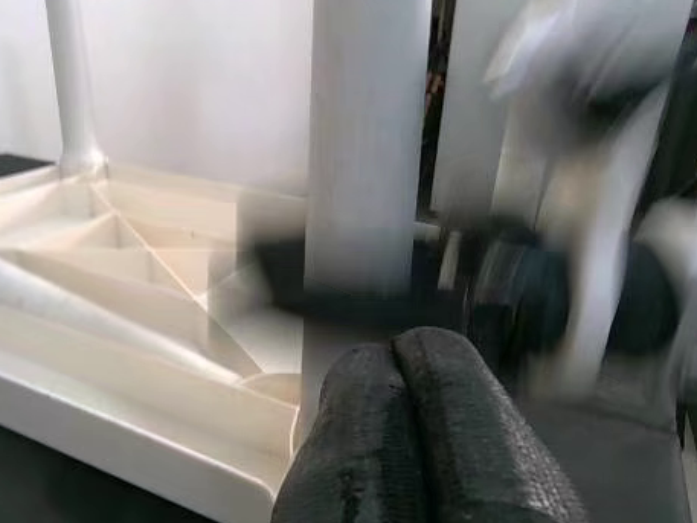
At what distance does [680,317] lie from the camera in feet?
0.66

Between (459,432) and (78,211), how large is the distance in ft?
1.83

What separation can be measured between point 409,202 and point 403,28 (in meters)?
0.05

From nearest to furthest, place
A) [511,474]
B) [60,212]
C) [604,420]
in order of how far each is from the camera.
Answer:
[511,474]
[604,420]
[60,212]

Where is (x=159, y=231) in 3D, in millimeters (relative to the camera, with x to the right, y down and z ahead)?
(-157, -25, 524)

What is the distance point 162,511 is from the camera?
262mm

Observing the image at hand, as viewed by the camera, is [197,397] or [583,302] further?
[197,397]

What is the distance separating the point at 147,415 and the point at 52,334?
70 mm

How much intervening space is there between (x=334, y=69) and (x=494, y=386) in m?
0.12

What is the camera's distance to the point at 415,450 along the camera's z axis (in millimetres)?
66

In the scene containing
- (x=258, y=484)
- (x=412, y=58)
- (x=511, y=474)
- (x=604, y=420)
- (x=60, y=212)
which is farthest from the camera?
(x=60, y=212)

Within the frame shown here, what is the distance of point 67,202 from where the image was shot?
1.842 feet

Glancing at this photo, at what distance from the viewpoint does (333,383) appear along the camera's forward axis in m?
0.08

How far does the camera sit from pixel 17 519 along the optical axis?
0.842 feet

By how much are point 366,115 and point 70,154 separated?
0.53 m

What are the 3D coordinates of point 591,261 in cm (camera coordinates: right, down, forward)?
(6.8, 0.0, 17.4)

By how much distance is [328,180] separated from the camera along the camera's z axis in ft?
0.57

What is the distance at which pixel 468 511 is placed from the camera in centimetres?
5.7

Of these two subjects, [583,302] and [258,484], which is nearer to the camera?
[583,302]

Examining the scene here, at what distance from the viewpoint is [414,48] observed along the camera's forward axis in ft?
0.57

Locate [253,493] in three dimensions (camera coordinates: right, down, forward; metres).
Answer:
(-0.036, 0.088, 0.233)

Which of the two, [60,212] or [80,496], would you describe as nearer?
[80,496]

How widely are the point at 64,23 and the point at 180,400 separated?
0.44m
